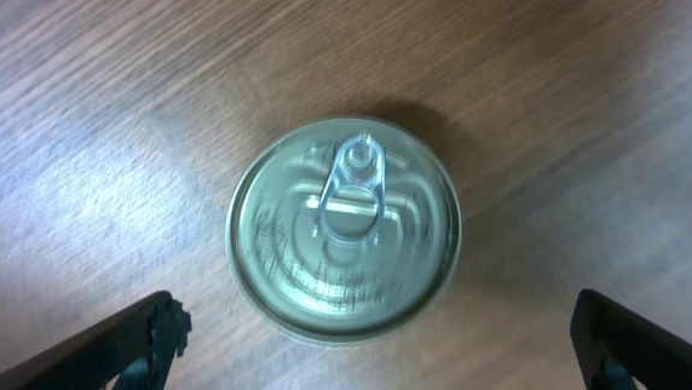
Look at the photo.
**Question:** Which way and how far, horizontally and vertically, to line the fingers up with the can at 345,221, in centimetres?
**Answer:** 0.9 centimeters left, then 0.3 centimeters up.

**Question:** Advance the TCP 2 centimeters along its approach direction: would it remain short of the can at 345,221?
Options: No | Yes
**Answer:** Yes

